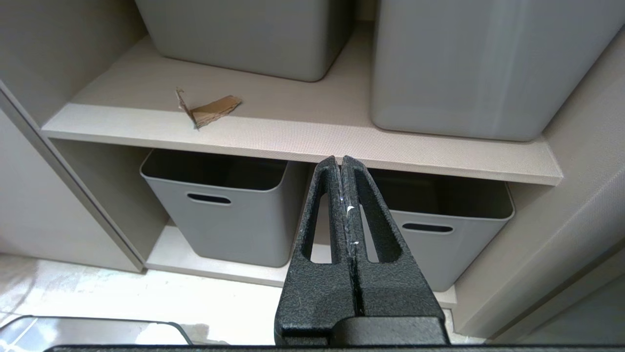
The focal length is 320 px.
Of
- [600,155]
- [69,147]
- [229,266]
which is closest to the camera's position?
[600,155]

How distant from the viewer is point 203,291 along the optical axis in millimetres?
729

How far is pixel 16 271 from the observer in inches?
29.54

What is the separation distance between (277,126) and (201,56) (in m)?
0.219

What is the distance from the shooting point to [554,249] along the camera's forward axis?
443mm

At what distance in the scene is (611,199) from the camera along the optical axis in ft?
1.179

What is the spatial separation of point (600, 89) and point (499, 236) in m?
0.281

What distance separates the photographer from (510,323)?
62.9 centimetres

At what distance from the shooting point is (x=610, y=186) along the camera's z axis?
0.349m

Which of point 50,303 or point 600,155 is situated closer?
point 600,155

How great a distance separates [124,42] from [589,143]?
0.752m

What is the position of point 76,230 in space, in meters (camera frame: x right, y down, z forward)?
(-0.472, 0.105, 0.622)

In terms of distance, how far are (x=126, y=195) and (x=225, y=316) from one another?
33.2cm

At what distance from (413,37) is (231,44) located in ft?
0.998

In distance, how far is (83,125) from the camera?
45.4cm

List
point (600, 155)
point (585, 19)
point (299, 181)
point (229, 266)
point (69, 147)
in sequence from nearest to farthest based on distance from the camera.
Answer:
1. point (585, 19)
2. point (600, 155)
3. point (69, 147)
4. point (299, 181)
5. point (229, 266)

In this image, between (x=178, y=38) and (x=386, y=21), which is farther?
(x=178, y=38)

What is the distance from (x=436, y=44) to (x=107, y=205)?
2.005 ft

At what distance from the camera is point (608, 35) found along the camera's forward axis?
0.314m

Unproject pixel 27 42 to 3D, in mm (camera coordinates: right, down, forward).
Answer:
(-383, -181, 418)

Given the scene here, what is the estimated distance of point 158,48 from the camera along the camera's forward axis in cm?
56.3

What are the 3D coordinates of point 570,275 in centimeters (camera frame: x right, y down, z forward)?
(39.3, 14.9, 47.7)

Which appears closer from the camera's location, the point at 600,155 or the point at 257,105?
the point at 600,155
